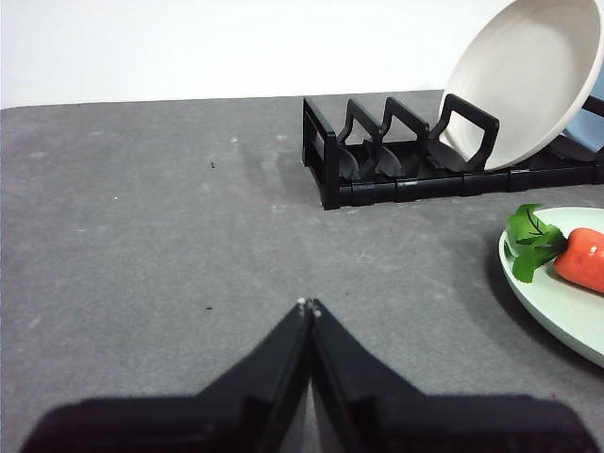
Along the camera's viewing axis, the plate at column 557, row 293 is 32.2 centimeters out.
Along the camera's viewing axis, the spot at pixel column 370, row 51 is 75.4 centimeters out.
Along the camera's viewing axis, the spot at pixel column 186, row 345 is 27.7 centimeters out.
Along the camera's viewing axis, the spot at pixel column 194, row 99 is 72.7 centimeters out.
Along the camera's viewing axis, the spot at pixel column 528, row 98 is 45.6 centimeters out.
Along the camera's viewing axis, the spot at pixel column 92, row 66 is 68.1 centimeters out.
